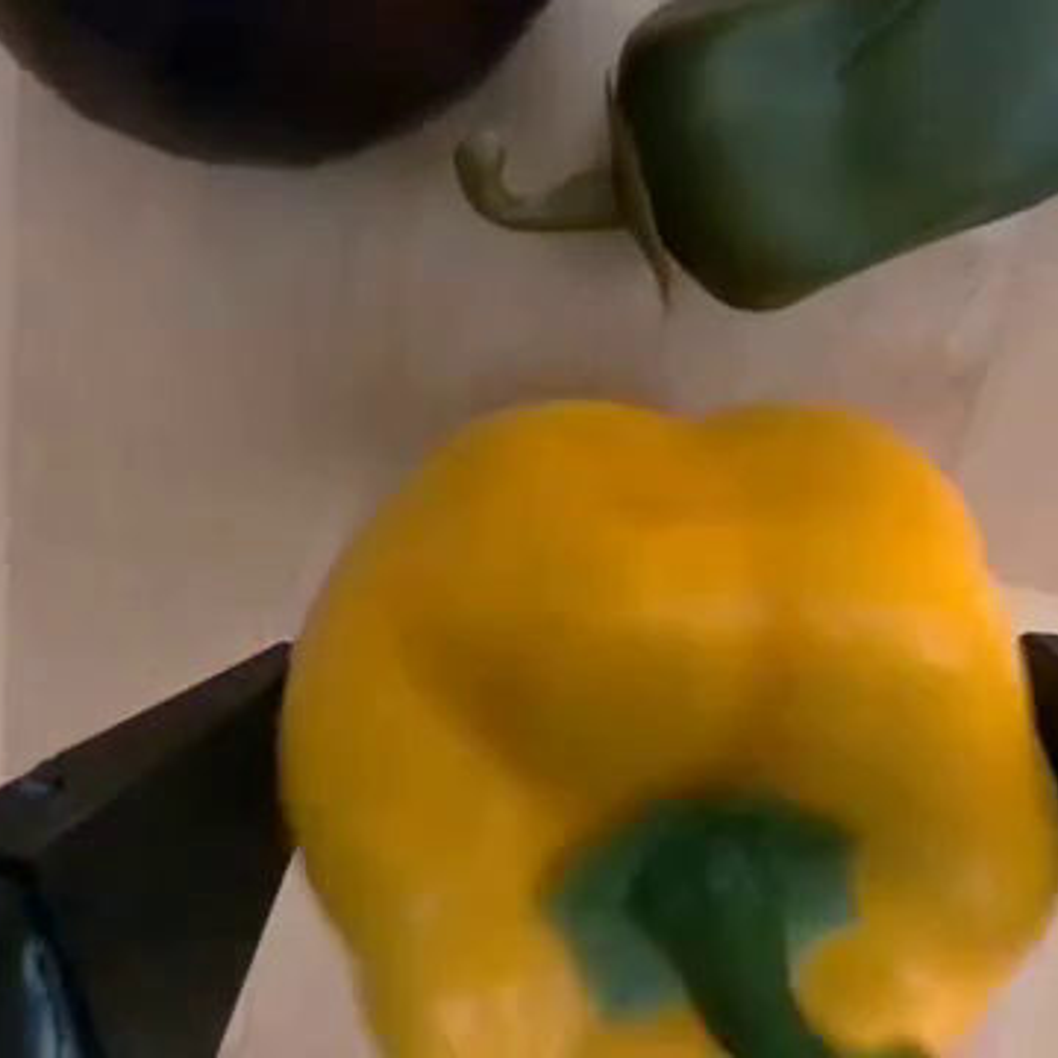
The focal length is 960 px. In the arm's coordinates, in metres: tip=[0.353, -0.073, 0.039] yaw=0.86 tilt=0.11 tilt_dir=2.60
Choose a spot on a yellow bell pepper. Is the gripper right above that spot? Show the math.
Yellow bell pepper: pixel (671, 692)
Going straight down, the gripper lands at: (658, 693)
Offset right in the picture ≈ -0.001 m
Offset up in the picture ≈ 0.014 m
Picture right, in the arm's axes = (cos(yaw), sin(yaw)) = (cos(0.86), sin(0.86)) = (0.652, 0.758)
Picture up, in the arm's axes = (-sin(yaw), cos(yaw)) = (-0.758, 0.652)
Move = offset right × picture right + offset up × picture up = -0.001 × (0.652, 0.758) + 0.014 × (-0.758, 0.652) = (-0.011, 0.008) m
Goal = tip + move = (0.353, -0.073) + (-0.011, 0.008) = (0.342, -0.065) m
Length of the move = √((-0.011)² + 0.008²) = 0.014 m
Lined up (within 0.02 m)? 0.014 < 0.02, so yes
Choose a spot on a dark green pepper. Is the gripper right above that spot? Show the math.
Dark green pepper: pixel (977, 119)
Going straight down, the gripper lands at: (658, 693)
Offset right in the picture ≈ 0.032 m
Offset up in the picture ≈ 0.061 m
Picture right, in the arm's axes = (cos(yaw), sin(yaw)) = (cos(0.86), sin(0.86)) = (0.652, 0.758)
Picture up, in the arm's axes = (-sin(yaw), cos(yaw)) = (-0.758, 0.652)
Move = offset right × picture right + offset up × picture up = 0.032 × (0.652, 0.758) + 0.061 × (-0.758, 0.652) = (-0.025, 0.064) m
Goal = tip + move = (0.353, -0.073) + (-0.025, 0.064) = (0.328, -0.009) m
Length of the move = √((-0.025)² + 0.064²) = 0.069 m
Lined up (within 0.02 m)? 0.069 ≥ 0.02, so no
